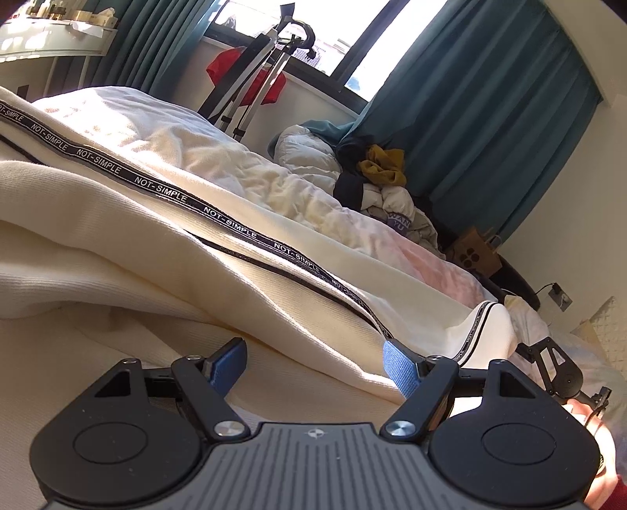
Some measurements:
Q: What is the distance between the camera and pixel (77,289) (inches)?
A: 3.6 in.
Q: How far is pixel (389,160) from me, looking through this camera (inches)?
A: 46.4 in.
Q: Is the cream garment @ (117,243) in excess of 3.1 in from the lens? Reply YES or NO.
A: YES.
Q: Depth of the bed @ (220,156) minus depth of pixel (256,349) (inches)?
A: 9.3 in.
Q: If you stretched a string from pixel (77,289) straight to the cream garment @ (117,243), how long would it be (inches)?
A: 1.1 in.
